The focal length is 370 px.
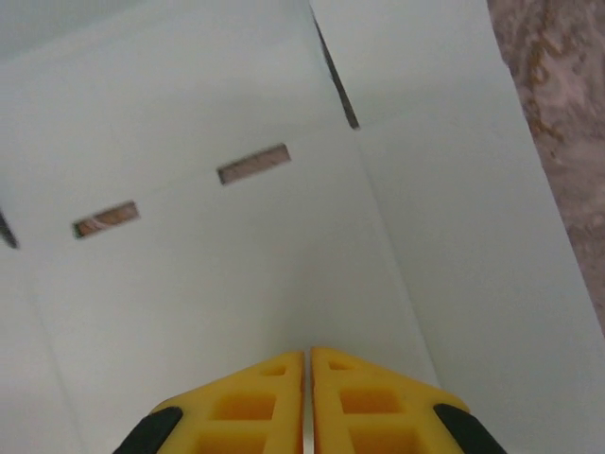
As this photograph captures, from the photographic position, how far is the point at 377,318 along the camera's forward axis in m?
0.099

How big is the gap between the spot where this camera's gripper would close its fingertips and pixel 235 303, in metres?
0.026

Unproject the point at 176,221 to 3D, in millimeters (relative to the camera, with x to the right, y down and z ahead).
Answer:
(-36, -2, 104)

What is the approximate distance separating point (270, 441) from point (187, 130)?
8.1cm

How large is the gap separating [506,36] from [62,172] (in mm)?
129

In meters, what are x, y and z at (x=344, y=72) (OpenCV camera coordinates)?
(0.011, -0.042, 0.100)

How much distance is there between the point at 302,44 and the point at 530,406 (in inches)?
4.50

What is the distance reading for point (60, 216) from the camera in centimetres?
10.7

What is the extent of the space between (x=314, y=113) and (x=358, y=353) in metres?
0.066

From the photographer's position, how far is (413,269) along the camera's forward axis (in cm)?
9.9

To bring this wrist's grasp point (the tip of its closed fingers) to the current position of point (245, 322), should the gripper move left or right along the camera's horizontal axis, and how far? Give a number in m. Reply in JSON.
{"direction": "left", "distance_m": 0.017}

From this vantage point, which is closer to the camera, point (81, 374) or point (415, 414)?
point (415, 414)

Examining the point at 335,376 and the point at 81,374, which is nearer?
the point at 335,376

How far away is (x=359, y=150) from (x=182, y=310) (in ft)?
0.217

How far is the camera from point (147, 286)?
0.343 feet

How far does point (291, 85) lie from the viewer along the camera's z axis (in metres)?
0.101

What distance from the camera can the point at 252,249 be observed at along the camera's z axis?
0.102 meters

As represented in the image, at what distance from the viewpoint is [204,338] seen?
103 millimetres

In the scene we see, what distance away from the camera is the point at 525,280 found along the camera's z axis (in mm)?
96

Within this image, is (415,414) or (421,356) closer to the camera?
(415,414)

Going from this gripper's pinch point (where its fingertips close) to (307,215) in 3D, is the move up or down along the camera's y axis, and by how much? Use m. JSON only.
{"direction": "up", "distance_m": 0.039}

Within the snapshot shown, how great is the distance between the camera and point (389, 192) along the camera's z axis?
99mm

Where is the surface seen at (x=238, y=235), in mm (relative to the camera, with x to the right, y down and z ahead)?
(-18, 2, 102)

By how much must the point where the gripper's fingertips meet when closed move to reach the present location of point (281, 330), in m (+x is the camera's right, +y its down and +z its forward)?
(-0.007, -0.007, 0.008)

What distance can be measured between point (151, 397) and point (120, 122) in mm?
79
